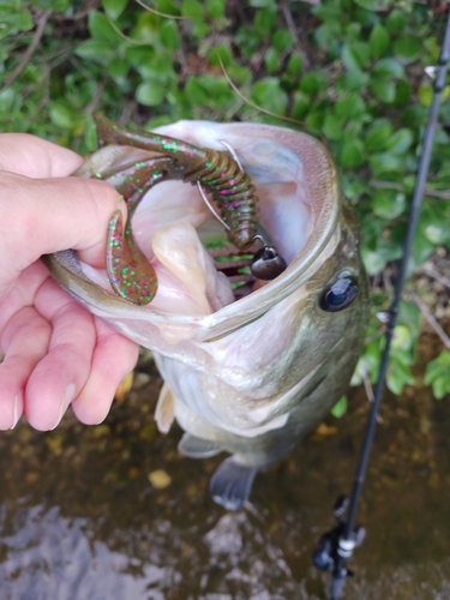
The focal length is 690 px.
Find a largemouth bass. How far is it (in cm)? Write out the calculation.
Position in the image: (225, 327)
Edges: (228, 125), (239, 507)
Span in pixels = sqrt((239 - 228)^2 + (507 - 125)^2) = 382 px
Physical span ≈ 15.8 cm
Depth = focal length * physical span / span in pixels = 690 * 15.8 / 382 = 28.5 cm
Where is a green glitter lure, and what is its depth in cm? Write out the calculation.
Position in the image: (191, 172)
Edges: (97, 174), (282, 258)
Span in pixels = sqrt((282 - 97)^2 + (258 - 174)^2) = 203 px
Physical span ≈ 8.1 cm
Depth = focal length * physical span / span in pixels = 690 * 8.1 / 203 = 27.5 cm
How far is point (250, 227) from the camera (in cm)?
28.3
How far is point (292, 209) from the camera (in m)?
0.29
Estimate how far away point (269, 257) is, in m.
0.27
